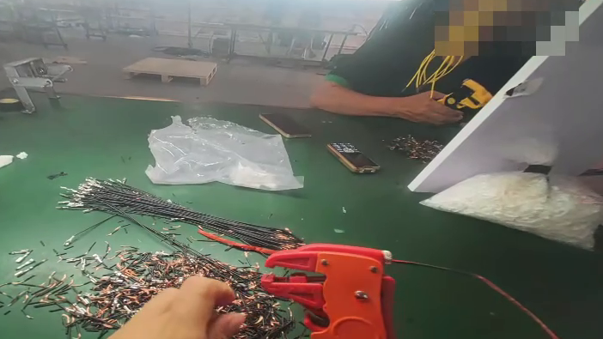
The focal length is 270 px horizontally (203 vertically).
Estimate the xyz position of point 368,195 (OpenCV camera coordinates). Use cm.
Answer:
(10.5, 6.0, 50.0)

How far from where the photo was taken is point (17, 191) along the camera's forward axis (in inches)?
11.58

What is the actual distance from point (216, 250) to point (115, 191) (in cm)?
19.8

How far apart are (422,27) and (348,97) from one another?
0.222 metres

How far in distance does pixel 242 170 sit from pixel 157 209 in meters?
0.154

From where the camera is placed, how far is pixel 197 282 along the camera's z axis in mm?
118

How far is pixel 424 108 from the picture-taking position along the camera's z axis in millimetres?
761

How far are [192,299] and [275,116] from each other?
759mm

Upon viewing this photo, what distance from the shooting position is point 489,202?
46.7cm

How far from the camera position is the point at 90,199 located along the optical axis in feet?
1.030

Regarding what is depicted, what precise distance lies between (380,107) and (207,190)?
577 millimetres

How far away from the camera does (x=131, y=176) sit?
0.395 meters

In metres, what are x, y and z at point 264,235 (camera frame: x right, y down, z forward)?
(-0.046, 0.112, 0.342)

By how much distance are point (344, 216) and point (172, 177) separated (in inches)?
10.82

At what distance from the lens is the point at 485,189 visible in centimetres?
47.6

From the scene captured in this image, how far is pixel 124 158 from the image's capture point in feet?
1.446

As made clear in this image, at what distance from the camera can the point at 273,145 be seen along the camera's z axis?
58.1cm

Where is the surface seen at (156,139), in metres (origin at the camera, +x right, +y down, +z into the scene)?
(-0.251, -0.075, 0.440)
